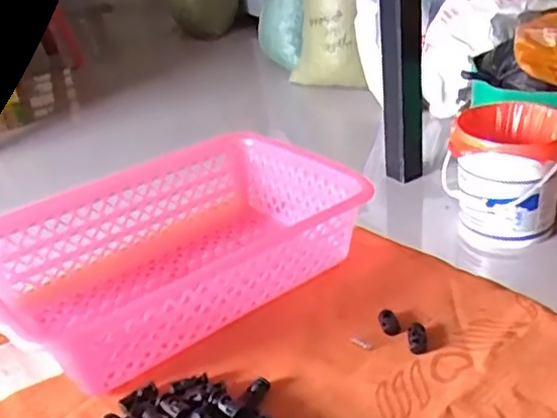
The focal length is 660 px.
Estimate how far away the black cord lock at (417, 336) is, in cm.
50.8
